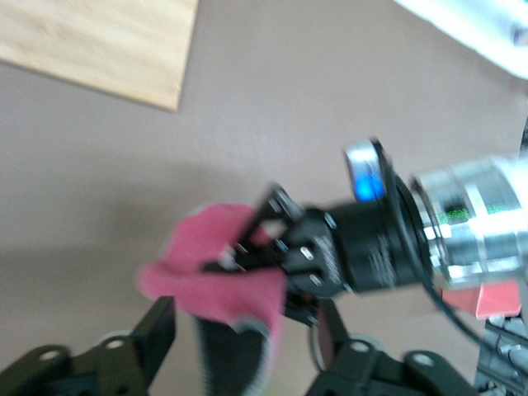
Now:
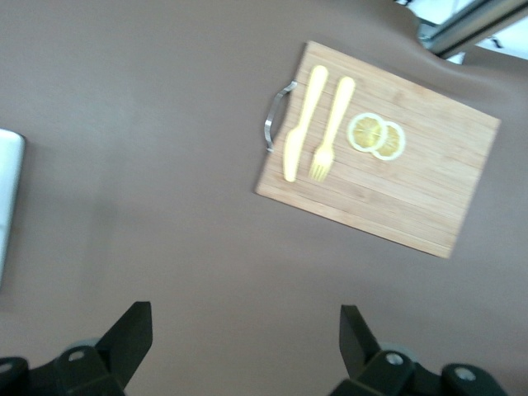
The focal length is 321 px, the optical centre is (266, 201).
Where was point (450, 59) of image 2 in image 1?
out of view
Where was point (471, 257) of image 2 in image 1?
[204, 110]
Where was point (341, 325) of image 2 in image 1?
on the gripper
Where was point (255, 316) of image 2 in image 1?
out of view
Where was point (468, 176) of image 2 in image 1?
[180, 16]
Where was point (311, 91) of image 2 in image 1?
out of view
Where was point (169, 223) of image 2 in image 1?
out of view
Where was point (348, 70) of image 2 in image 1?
out of view
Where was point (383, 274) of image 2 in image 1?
[102, 131]
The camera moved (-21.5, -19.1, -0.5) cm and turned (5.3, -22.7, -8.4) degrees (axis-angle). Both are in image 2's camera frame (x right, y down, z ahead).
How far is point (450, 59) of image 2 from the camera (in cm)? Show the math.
Match in image 1: out of view, so can't triangulate
Depth ≈ 49.8 cm
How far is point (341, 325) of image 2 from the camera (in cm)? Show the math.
Match in image 1: it moves with the camera, so can't triangulate
Depth ≈ 14.9 cm
